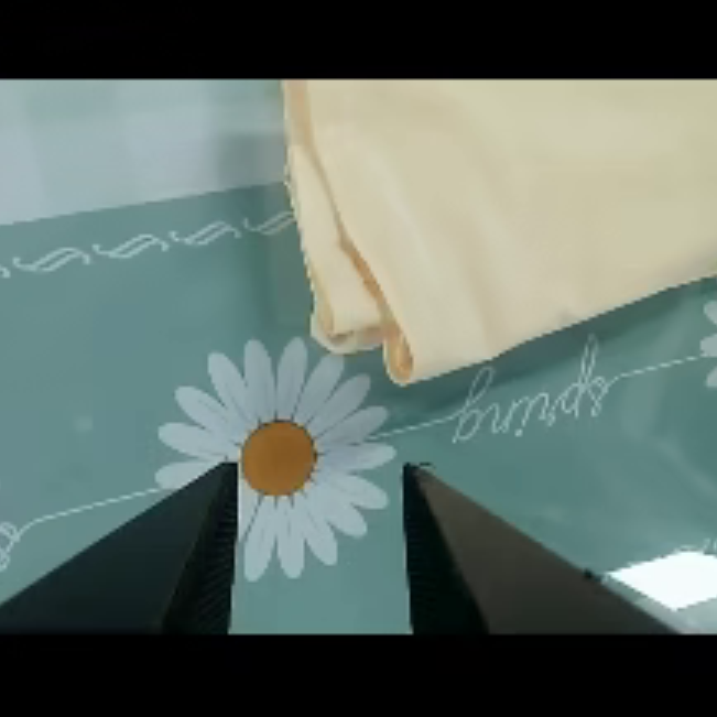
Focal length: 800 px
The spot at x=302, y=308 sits 38.4 cm from the camera.
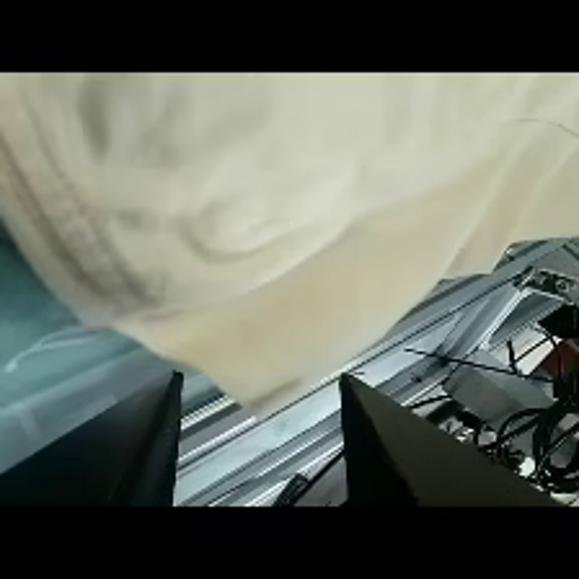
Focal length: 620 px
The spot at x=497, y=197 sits 24.0 cm from the camera.
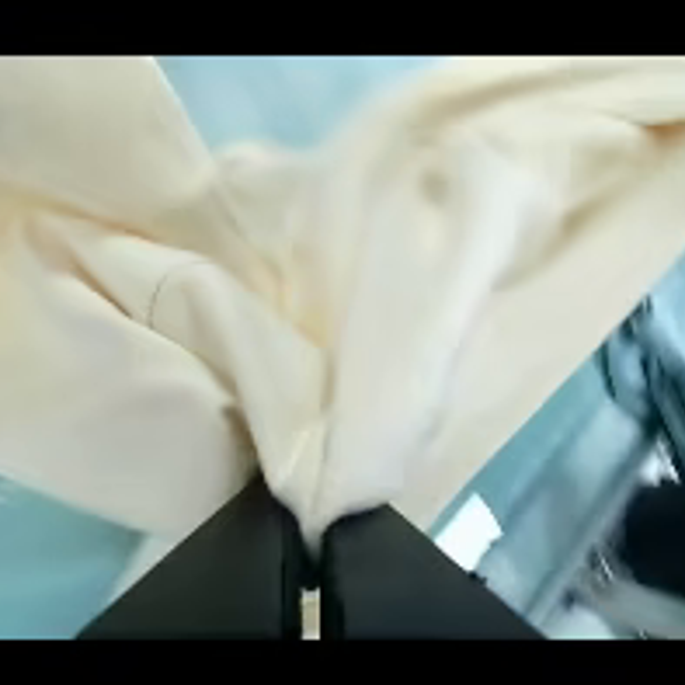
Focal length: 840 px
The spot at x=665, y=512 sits 69.9 cm from the camera.
